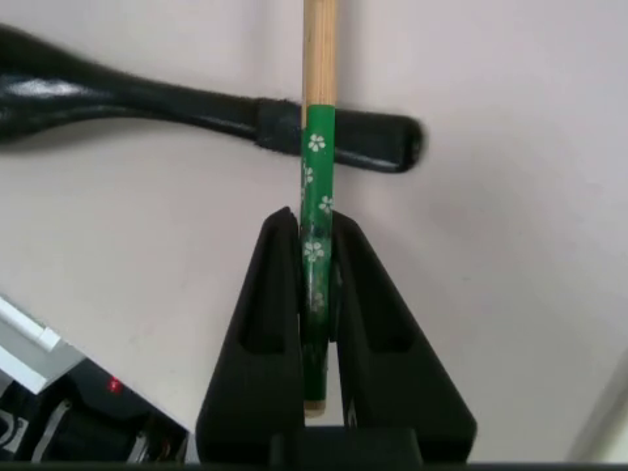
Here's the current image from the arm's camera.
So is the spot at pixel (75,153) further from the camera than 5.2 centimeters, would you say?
yes
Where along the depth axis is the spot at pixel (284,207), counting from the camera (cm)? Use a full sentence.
By my estimate, the spot at pixel (284,207) is 13.4 centimeters from the camera.
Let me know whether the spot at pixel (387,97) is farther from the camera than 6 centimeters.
yes
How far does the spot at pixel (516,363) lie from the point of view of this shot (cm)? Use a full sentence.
In camera coordinates, the spot at pixel (516,363) has a depth of 14.7 centimeters.
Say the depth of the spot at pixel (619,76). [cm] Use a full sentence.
Along the camera's viewing axis, the spot at pixel (619,76) is 15.1 centimeters out.
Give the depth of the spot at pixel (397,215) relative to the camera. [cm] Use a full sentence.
Along the camera's viewing axis, the spot at pixel (397,215) is 14.1 centimeters out.
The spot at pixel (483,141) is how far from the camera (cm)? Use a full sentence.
The spot at pixel (483,141) lies at roughly 14.5 centimeters from the camera.
